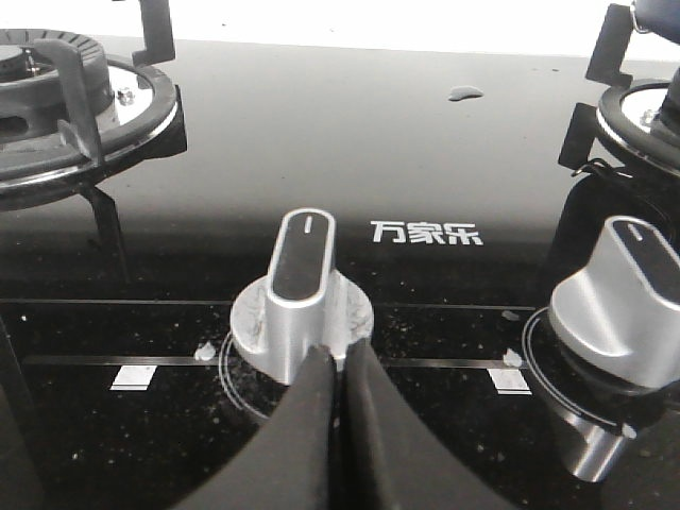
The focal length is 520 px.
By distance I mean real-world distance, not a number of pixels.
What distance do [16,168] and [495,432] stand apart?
222mm

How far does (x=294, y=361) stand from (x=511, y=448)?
0.06 metres

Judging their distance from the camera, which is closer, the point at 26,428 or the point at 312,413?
the point at 312,413

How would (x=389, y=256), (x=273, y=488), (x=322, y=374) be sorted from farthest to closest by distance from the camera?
(x=389, y=256)
(x=322, y=374)
(x=273, y=488)

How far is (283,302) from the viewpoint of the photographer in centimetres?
12.9

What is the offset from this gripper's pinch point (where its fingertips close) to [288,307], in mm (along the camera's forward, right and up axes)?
(12, -12, 15)

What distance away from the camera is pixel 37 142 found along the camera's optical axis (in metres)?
0.26

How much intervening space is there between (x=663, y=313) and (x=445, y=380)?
62 mm

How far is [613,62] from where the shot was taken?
35.5 centimetres

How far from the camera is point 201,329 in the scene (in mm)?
174

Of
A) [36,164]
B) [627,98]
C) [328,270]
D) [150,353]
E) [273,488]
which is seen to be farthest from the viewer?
[627,98]

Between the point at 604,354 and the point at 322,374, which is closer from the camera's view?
the point at 322,374

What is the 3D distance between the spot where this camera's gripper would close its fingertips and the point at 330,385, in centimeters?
2.4

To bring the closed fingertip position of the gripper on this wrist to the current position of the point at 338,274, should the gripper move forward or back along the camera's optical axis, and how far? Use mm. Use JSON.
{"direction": "forward", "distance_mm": 44}

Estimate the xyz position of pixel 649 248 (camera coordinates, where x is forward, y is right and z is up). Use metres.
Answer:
(0.159, 0.093, -0.004)

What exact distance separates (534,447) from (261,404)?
76 mm

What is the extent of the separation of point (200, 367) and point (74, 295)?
0.06 m

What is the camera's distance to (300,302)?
0.13m

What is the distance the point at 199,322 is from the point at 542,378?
11.2 centimetres

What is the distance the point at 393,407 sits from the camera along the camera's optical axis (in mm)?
86

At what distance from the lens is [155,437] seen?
14.2 centimetres

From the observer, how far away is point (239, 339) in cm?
15.1

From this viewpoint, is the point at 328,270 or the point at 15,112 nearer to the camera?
the point at 328,270

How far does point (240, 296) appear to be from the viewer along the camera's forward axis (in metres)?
0.16

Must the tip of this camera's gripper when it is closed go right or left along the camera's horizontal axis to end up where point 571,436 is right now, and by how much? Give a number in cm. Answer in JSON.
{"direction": "right", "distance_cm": 6.5}

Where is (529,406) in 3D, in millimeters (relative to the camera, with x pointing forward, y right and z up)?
(155, 55, -51)

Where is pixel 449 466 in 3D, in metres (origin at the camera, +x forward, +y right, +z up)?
(0.070, 0.015, -0.031)
